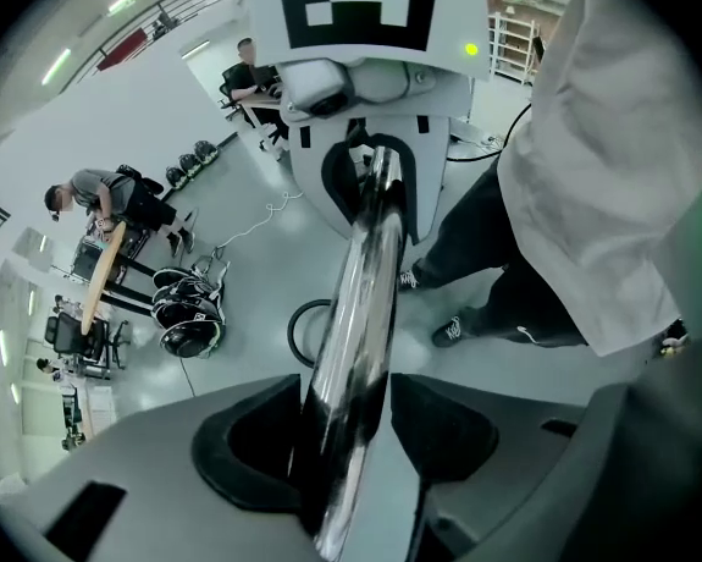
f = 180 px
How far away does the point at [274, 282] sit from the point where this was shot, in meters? 1.18m or so.
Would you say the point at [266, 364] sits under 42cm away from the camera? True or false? false
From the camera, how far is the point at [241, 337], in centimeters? It's about 108cm away.
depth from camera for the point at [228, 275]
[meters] Looks like 1.31m.
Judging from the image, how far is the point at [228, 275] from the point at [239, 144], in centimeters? Around 268cm.
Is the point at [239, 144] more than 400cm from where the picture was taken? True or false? false
